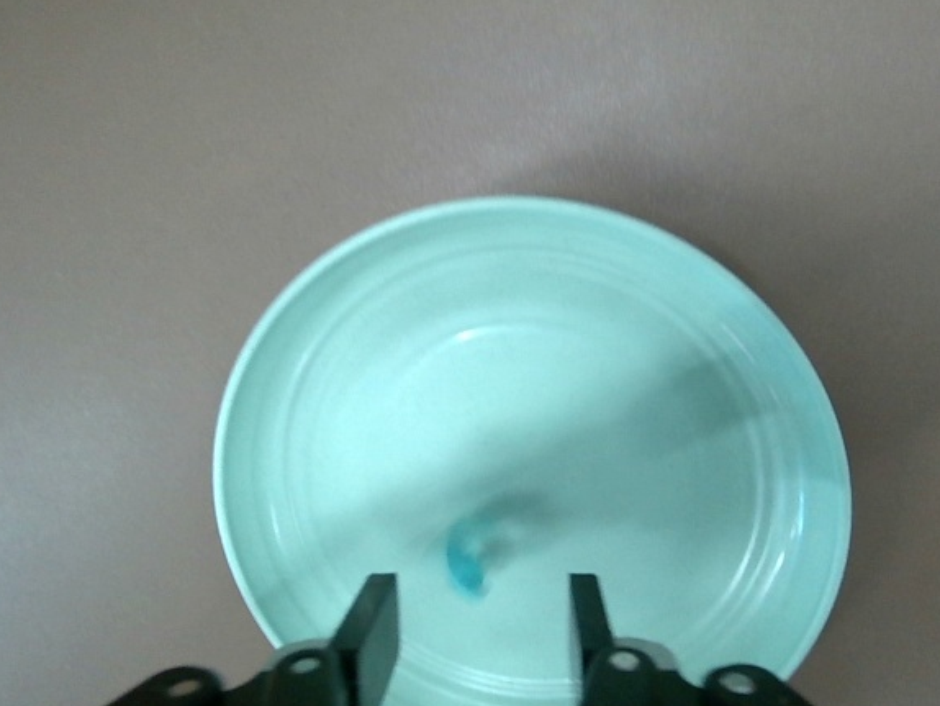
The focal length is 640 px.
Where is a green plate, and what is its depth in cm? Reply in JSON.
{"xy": [320, 392], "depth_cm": 20.9}
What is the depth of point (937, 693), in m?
0.220
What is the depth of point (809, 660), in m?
0.223
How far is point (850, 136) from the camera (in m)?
0.180
